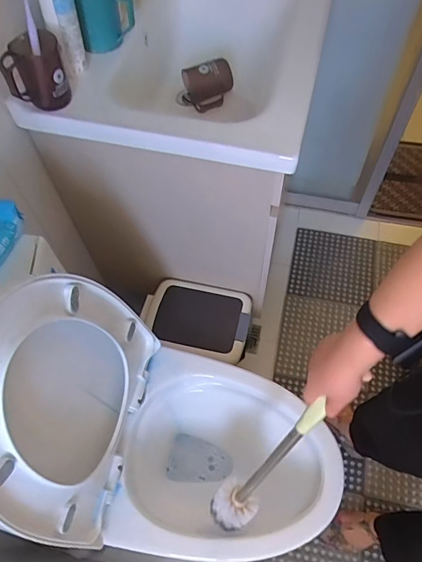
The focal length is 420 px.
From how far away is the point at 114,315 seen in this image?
2.489ft

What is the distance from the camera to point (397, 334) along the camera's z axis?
0.43 m

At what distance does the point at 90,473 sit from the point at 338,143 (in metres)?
1.31

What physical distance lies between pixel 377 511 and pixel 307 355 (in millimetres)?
479

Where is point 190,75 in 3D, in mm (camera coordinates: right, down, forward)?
(-42, -433, 907)

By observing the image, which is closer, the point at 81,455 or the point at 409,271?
the point at 409,271

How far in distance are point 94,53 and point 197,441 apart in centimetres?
85.8

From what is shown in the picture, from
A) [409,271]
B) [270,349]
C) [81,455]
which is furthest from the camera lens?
[270,349]

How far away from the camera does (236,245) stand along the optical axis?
935 millimetres

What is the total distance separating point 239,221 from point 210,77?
318 mm

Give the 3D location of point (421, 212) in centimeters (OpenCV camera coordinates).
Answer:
(84.7, -27.6, 166.8)

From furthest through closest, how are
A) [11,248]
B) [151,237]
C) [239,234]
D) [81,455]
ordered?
[151,237] → [239,234] → [81,455] → [11,248]

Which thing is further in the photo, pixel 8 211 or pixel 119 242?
pixel 119 242

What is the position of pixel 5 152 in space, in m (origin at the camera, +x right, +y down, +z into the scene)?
(-0.347, -0.217, 0.736)

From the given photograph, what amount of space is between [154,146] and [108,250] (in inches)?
16.75

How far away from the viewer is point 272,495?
0.80 metres

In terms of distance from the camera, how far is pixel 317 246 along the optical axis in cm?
156.9

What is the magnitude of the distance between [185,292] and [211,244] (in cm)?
17.8

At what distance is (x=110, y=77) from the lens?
0.84m

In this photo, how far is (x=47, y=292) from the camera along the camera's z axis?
0.57m

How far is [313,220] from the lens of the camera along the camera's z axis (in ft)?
5.50

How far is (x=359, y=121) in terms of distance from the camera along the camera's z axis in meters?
1.46

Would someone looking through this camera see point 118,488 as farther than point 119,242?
No
